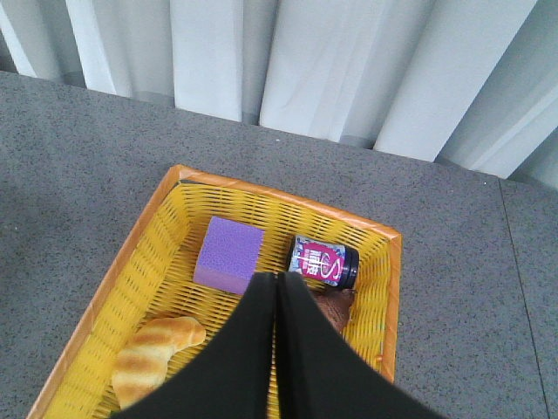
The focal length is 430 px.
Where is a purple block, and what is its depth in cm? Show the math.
Pixel: (229, 252)
Edge pixels: (219, 289), (237, 222)
Apparent size = sqrt((237 - 219)^2 + (289 - 222)^2) = 69 px
True size ≈ 7.5 cm
Distance from the camera = focal length * true size / apparent size = 430 * 7.5 / 69 = 46.7 cm
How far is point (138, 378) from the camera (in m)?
0.390
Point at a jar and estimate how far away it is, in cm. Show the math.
Pixel: (328, 262)
Edge pixels: (289, 253), (357, 270)
Apparent size = sqrt((357 - 289)^2 + (270 - 253)^2) = 70 px
True size ≈ 8.0 cm
Distance from the camera = focal length * true size / apparent size = 430 * 8.0 / 70 = 49.1 cm
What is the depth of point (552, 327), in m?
0.542
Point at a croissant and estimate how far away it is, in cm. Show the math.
Pixel: (140, 368)
Edge pixels: (131, 337), (166, 371)
Apparent size = sqrt((166 - 131)^2 + (371 - 337)^2) = 49 px
True size ≈ 4.6 cm
Distance from the camera = focal length * true size / apparent size = 430 * 4.6 / 49 = 40.4 cm
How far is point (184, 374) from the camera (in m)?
0.067
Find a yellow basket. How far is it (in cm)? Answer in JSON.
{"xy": [146, 285], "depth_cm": 45.5}
